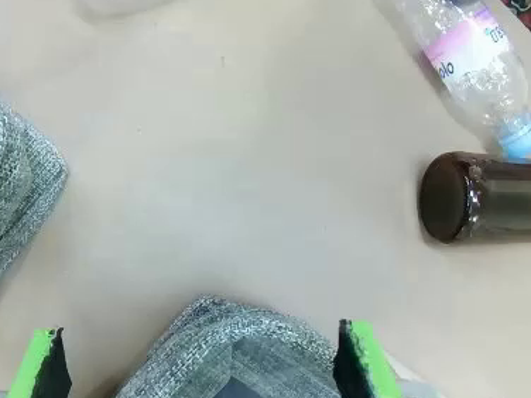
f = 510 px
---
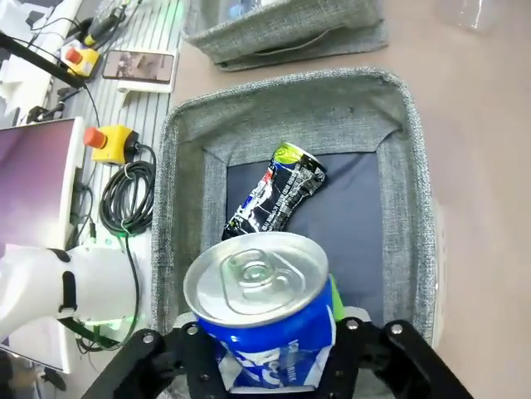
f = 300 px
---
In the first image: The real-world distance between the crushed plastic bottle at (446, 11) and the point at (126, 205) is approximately 8.8 inches.
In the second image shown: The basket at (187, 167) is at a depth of 11.9 inches.
